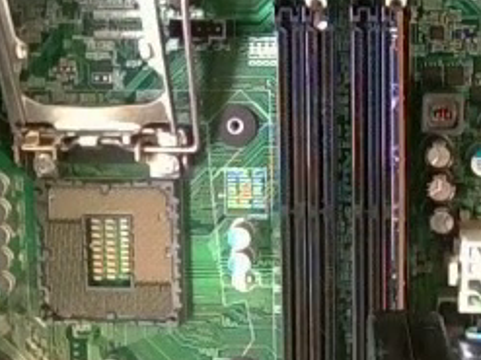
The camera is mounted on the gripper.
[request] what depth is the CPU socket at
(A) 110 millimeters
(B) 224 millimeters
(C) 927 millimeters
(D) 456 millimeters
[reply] B
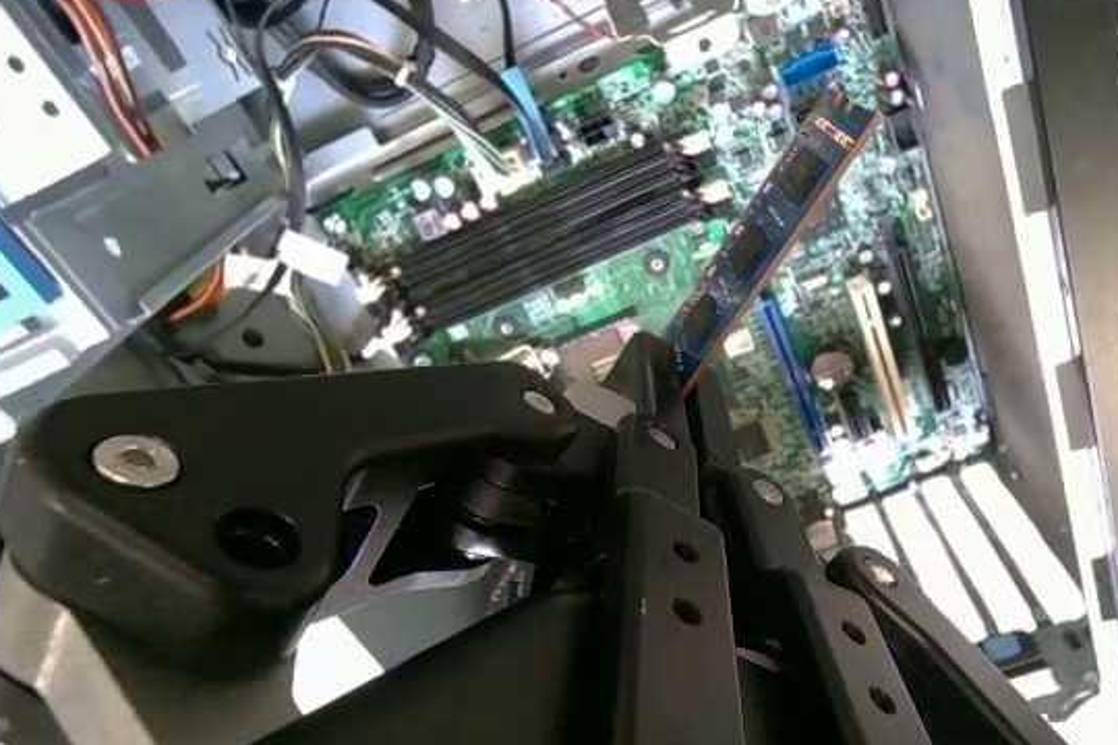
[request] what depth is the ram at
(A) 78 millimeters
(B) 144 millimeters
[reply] B
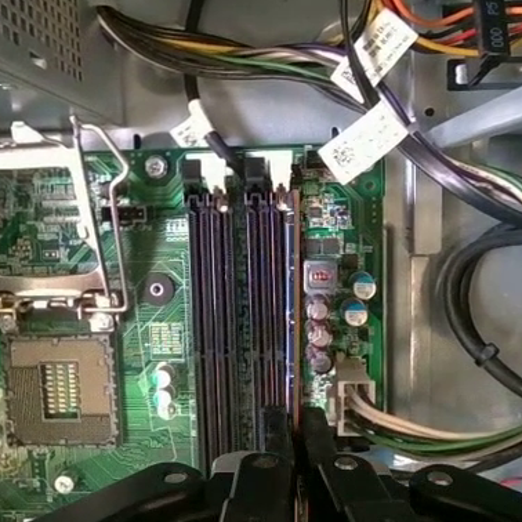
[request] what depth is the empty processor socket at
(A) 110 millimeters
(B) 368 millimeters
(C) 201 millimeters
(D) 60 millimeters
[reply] C
